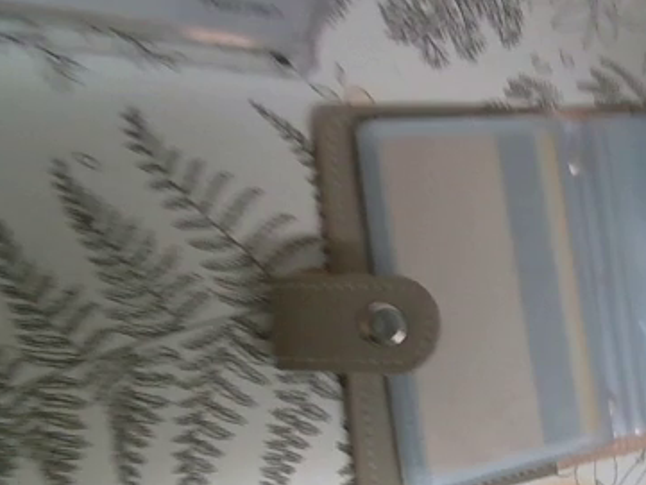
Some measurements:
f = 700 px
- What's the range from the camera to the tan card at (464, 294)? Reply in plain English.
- Maybe 176 mm.
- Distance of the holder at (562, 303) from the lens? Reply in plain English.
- Approximately 186 mm.
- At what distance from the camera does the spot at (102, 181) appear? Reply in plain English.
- Its depth is about 163 mm.
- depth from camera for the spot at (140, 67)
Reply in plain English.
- Maybe 170 mm.
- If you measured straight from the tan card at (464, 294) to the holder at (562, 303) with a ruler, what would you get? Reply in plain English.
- Around 32 mm.
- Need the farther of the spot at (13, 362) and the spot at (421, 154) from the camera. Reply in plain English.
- The spot at (421, 154), by depth.
